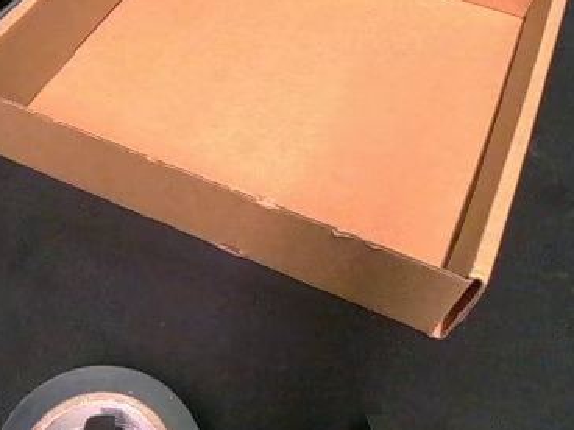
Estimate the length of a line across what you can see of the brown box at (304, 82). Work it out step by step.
Real span ≈ 20.2 cm
Opposite edges: (22, 0), (526, 148)
Span in pixels = √((526 − 22)² + (148 − 0)²) = 525 px
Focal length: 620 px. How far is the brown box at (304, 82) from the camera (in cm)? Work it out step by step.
Depth = focal length × real span / span in pixels = 620 × 20.2 / 525 = 23.9 cm
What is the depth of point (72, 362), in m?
0.20
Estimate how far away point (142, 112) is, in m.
0.27
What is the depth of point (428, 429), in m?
0.19
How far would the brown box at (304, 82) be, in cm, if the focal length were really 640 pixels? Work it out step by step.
Depth = focal length × real span / span in pixels = 640 × 20.2 / 525 = 24.6 cm
